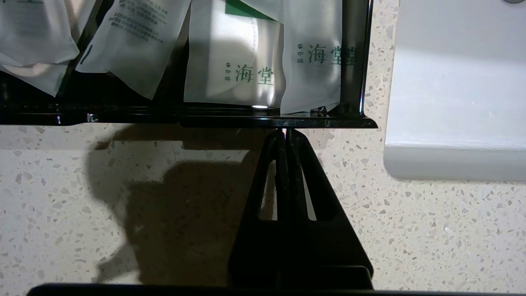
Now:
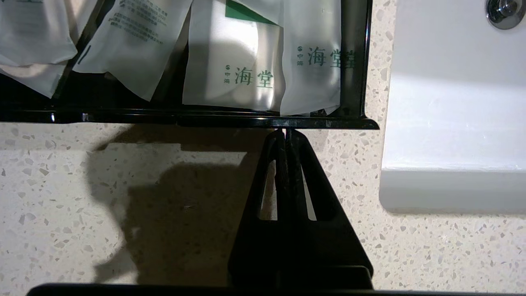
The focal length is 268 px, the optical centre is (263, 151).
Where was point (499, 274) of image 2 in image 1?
[505, 243]
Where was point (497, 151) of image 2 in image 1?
[503, 129]
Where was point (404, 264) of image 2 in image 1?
[409, 231]
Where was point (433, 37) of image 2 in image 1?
[440, 11]
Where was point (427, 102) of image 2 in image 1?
[433, 78]
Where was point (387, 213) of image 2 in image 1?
[392, 177]
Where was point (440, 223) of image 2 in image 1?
[446, 189]
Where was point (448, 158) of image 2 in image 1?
[453, 136]
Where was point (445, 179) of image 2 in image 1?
[450, 154]
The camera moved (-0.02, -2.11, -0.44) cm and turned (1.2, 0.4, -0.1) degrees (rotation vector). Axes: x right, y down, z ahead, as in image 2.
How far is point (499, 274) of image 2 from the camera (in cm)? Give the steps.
Match in image 1: (505, 243)
Lens distortion: small
Corrected for the turn = (505, 243) rotated by (-1.2, -0.4, 0.1) degrees = (503, 249)
Disparity in y = 249 - 274 = -25 px
Pixels from centre = 249 - 151 = 98 px
Depth = (focal length · move down - pixels from centre · move ahead) / disparity = (268 · (-2.11) - 98 · (-0.44)) / (-25) = (-565.48 - (-43.12)) / (-25) = -522.36 / (-25) = 20.9 cm
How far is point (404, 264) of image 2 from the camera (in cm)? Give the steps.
Match in image 1: (409, 231)
Lens distortion: small
Corrected for the turn = (409, 231) rotated by (-1.2, -0.4, 0.1) degrees = (407, 237)
Disparity in y = 237 - 264 = -27 px
Pixels from centre = 237 - 151 = 86 px
Depth = (focal length · move down - pixels from centre · move ahead) / disparity = (268 · (-2.11) - 86 · (-0.44)) / (-27) = (-565.48 - (-37.84)) / (-27) = -527.64 / (-27) = 19.5 cm
